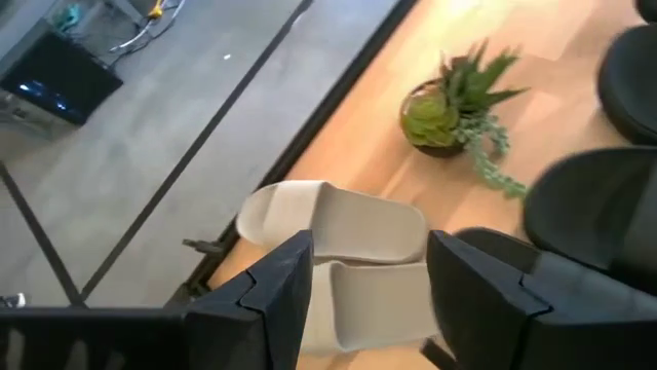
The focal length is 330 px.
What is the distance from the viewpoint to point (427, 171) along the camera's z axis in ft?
1.471

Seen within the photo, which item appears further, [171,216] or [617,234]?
[171,216]

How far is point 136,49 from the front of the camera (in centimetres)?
260.5

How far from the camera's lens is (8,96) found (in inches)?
89.48

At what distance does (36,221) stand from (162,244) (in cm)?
121.1

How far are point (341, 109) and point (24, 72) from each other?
104.75 inches

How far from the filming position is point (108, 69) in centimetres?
250.6

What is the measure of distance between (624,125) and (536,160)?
17.2cm

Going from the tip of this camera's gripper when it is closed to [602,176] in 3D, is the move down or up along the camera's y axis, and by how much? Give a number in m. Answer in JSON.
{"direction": "up", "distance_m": 0.027}

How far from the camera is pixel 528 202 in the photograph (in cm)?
23.2

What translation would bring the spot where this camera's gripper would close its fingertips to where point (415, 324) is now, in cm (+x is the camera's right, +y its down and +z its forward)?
(8.1, 12.8, 25.0)

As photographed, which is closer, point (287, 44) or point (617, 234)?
point (617, 234)

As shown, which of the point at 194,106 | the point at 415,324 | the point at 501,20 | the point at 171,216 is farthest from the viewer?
the point at 194,106

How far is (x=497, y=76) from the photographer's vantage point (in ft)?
1.162

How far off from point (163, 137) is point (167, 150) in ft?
0.400

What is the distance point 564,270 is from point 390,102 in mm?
369

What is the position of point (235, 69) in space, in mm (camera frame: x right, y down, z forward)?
(-598, -742, 2059)

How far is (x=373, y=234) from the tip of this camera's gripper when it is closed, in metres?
0.315

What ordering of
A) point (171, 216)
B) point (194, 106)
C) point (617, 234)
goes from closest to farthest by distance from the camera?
point (617, 234) → point (171, 216) → point (194, 106)

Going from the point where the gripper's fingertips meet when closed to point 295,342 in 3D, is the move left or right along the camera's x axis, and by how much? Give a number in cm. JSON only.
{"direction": "left", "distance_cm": 1.9}

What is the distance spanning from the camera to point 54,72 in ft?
7.370

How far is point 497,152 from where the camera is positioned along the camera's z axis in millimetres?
418

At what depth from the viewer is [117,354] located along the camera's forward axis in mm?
35

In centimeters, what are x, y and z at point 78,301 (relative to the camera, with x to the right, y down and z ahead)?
(-139.0, 62.0, 180.2)

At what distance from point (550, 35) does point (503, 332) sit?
0.540 m

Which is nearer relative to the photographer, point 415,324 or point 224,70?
point 415,324

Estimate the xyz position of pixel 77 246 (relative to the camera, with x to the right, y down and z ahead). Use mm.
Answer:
(-1534, 347, 1982)
